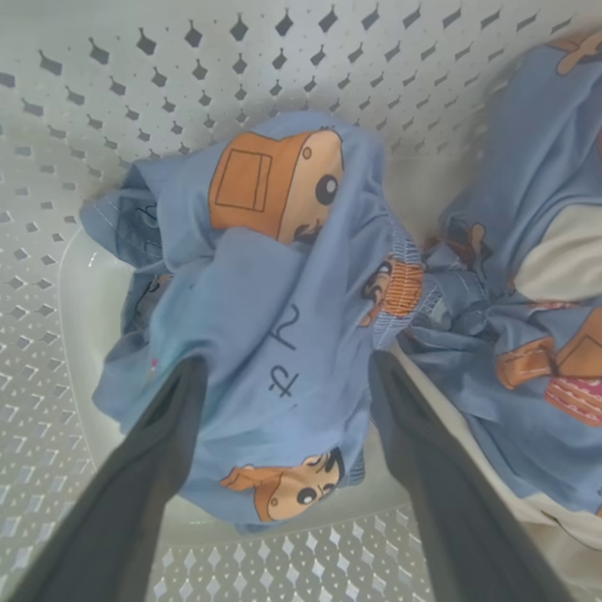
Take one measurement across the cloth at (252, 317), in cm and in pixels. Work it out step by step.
Real size ≈ 13.1 cm
Edge pixels: (199, 152), (312, 504)
Size in the image = √((312 − 199)² + (504 − 152)²) = 370 px
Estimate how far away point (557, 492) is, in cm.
12.9
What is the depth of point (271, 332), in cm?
10.5
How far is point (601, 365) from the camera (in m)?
0.115
